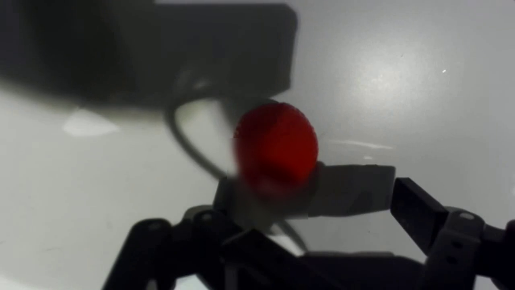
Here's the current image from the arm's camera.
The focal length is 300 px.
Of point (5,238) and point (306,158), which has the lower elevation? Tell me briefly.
It's point (5,238).

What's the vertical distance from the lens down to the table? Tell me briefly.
The camera is at 16.7 cm.

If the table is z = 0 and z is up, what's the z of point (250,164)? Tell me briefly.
It's 3.6 cm up.

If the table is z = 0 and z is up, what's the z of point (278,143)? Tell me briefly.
It's 4.0 cm up.

